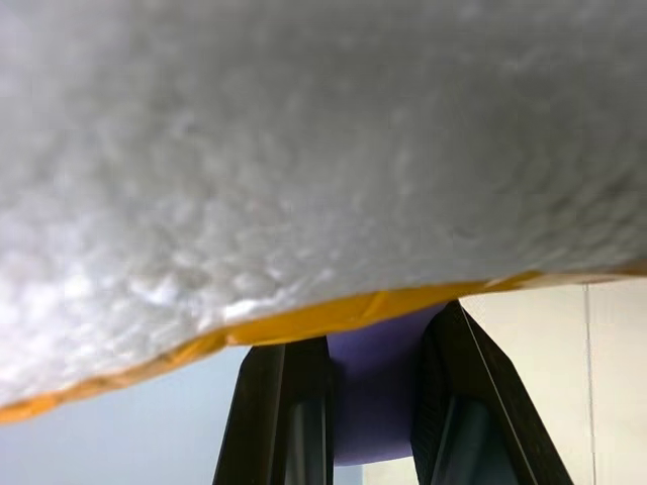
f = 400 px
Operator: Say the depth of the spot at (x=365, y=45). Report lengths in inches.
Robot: 1.8 in
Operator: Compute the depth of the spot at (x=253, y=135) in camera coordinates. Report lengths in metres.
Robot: 0.048 m
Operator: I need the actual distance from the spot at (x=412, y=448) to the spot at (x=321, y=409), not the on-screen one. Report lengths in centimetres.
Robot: 2.7 cm
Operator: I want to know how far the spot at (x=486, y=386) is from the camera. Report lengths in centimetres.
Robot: 6.2 cm
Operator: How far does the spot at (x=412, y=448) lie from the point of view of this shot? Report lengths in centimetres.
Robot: 7.7 cm
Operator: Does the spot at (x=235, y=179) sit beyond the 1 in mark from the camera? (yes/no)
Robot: yes
